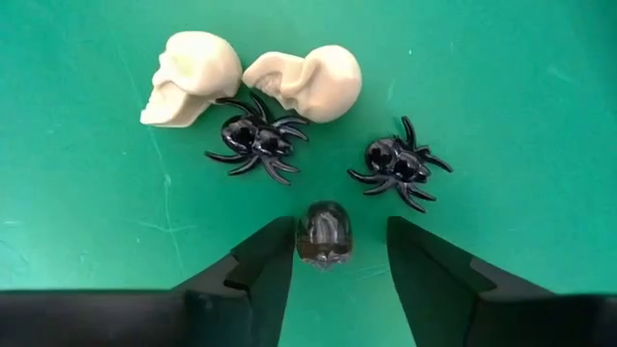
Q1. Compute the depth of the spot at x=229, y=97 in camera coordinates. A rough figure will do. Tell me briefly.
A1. Roughly 10 cm.

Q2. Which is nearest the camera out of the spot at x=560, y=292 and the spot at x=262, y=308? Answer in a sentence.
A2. The spot at x=262, y=308 is nearer.

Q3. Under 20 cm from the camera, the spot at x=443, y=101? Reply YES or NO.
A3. YES.

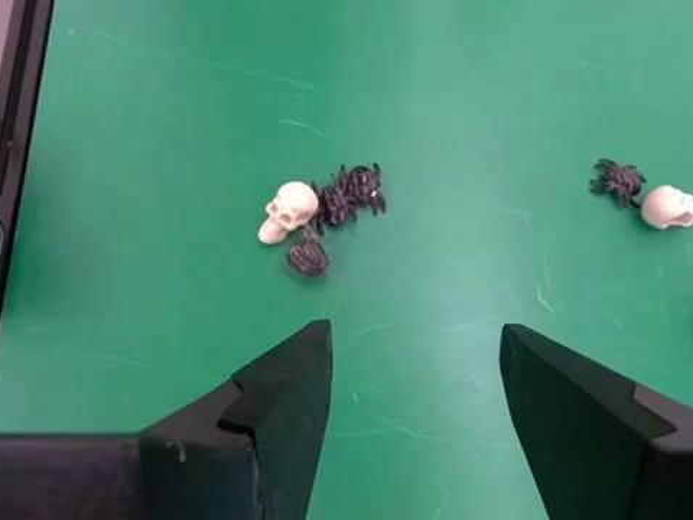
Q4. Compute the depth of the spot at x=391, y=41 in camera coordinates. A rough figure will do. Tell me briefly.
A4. Roughly 28 cm.

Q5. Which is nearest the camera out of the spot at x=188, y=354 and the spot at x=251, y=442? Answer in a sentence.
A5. The spot at x=251, y=442 is nearer.

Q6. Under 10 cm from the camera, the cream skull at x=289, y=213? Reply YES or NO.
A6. NO.

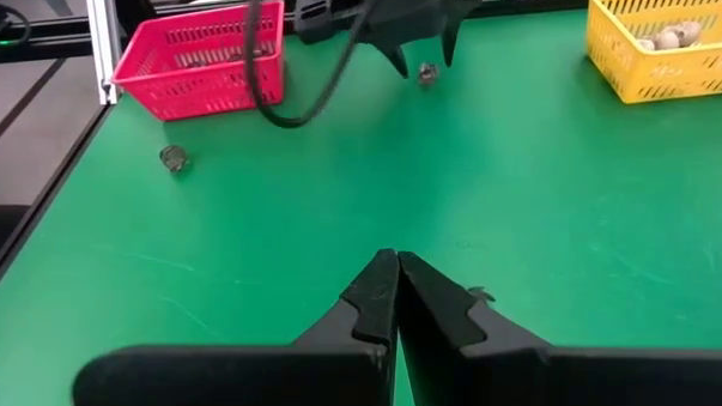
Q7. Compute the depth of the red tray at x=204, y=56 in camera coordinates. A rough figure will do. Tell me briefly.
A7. Roughly 43 cm.

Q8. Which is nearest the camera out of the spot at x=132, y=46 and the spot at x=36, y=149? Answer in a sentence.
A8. The spot at x=132, y=46 is nearer.

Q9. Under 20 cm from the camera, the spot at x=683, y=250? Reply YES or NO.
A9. NO.

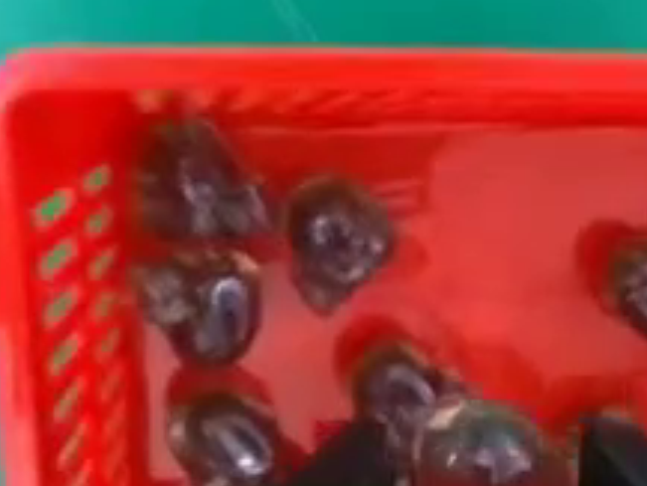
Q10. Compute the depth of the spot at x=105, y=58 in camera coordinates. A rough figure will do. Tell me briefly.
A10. Roughly 9 cm.

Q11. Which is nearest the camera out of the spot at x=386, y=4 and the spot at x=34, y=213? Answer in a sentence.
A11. The spot at x=34, y=213 is nearer.

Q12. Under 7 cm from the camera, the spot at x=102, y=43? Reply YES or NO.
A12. NO.

